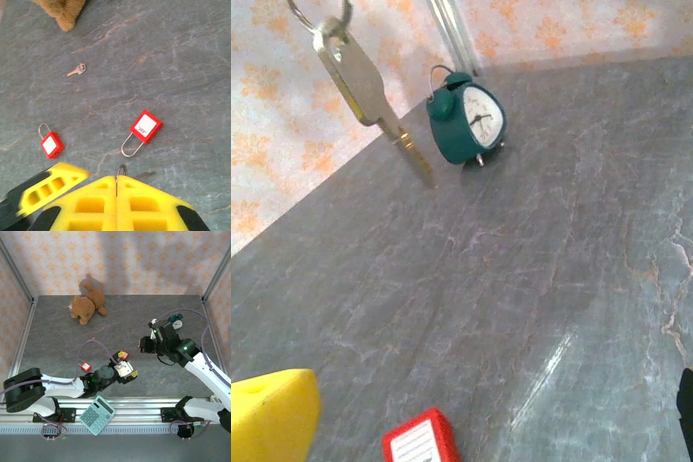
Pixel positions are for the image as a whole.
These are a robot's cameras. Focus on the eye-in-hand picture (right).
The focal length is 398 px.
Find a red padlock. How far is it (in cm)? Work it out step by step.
Position in the image: (418, 455)
Endpoints: (384, 455), (456, 444)
Span in pixels = sqrt((456 - 384)^2 + (455 - 444)^2) = 73 px
Real span: about 4.2 cm
Distance from the camera = focal length * real span / span in pixels = 398 * 4.2 / 73 = 22.9 cm
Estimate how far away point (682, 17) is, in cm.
51.8
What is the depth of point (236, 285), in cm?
48.8
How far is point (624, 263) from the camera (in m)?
0.291
